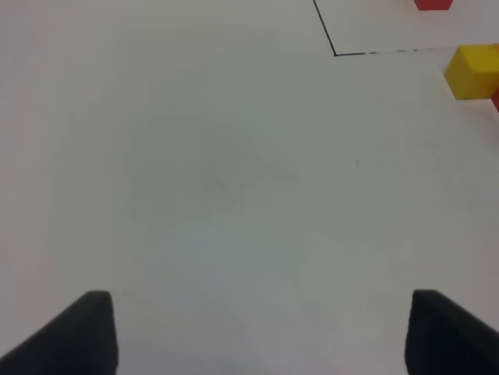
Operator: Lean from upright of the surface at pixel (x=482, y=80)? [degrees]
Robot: about 1 degree
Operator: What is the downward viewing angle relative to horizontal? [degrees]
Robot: about 54 degrees
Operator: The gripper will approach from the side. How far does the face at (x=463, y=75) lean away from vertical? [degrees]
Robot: about 1 degree
